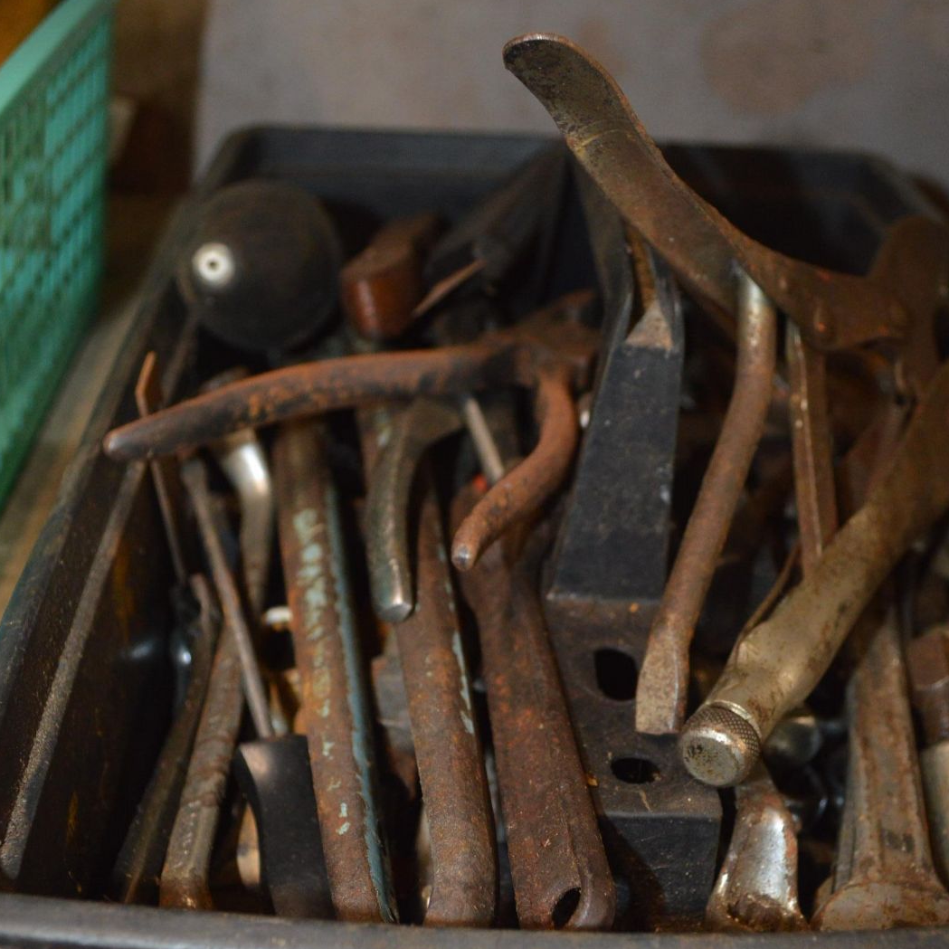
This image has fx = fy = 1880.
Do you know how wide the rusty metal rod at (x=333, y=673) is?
I'd put it at 2.0 centimetres.
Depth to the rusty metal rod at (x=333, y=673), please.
Maybe 61.3 centimetres.
